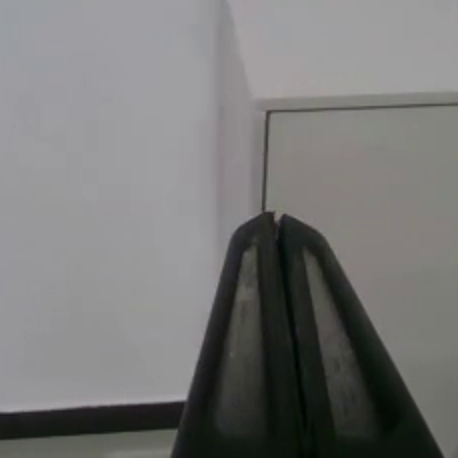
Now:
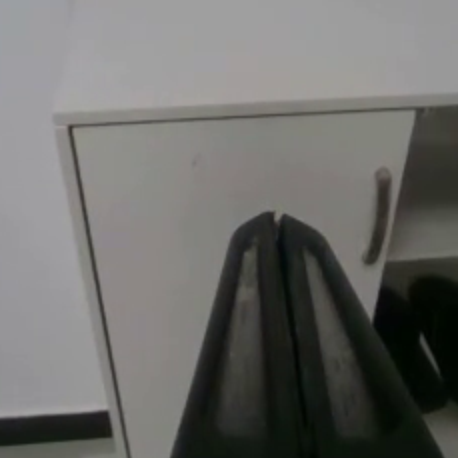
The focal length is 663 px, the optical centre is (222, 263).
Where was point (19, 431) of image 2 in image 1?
[104, 419]
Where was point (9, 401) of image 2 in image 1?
[98, 389]
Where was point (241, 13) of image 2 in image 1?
[394, 5]
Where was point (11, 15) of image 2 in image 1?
[149, 7]
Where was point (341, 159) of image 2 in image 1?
out of view
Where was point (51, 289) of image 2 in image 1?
[153, 278]
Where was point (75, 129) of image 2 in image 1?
[272, 114]
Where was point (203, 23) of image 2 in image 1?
[362, 15]
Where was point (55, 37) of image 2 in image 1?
[189, 29]
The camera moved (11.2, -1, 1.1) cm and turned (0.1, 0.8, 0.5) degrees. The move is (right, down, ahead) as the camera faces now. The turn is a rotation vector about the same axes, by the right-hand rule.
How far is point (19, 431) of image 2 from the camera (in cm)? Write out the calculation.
In image 1: (104, 419)
Lens distortion: small
Without the rotation = (104, 419) rotated by (-0.1, -0.8, -0.5) degrees = (96, 422)
Disparity in x = 96 - 19 = 77 px
Pixels from centre = 96 - 222 = -126 px
Depth = (focal length * move right - pixels from centre * move ahead) / disparity = (663 * 11.2 - (-126) * 1.1) / 77 = (7425.6 - (-138.6)) / 77 = 7564.2 / 77 = 98.2 cm
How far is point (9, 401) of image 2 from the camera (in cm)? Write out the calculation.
In image 1: (98, 389)
Lens distortion: small
Without the rotation = (98, 389) rotated by (-0.1, -0.8, -0.5) degrees = (89, 392)
Disparity in x = 89 - 9 = 80 px
Pixels from centre = 89 - 222 = -133 px
Depth = (focal length * move right - pixels from centre * move ahead) / disparity = (663 * 11.2 - (-133) * 1.1) / 80 = (7425.6 - (-146.3)) / 80 = 7571.9 / 80 = 94.6 cm
